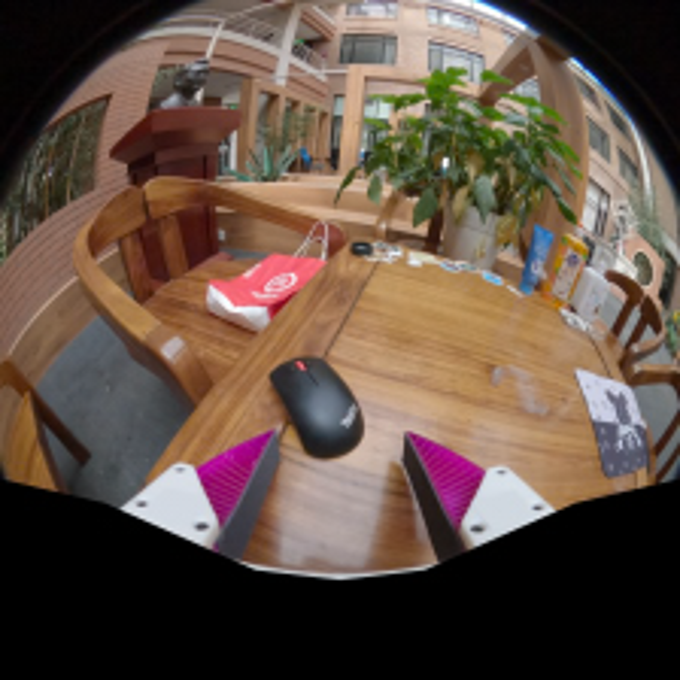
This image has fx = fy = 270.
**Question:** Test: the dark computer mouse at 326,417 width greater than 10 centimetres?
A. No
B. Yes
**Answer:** A. No

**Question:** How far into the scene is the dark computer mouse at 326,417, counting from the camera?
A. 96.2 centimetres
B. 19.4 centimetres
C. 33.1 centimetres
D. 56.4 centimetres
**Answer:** B. 19.4 centimetres

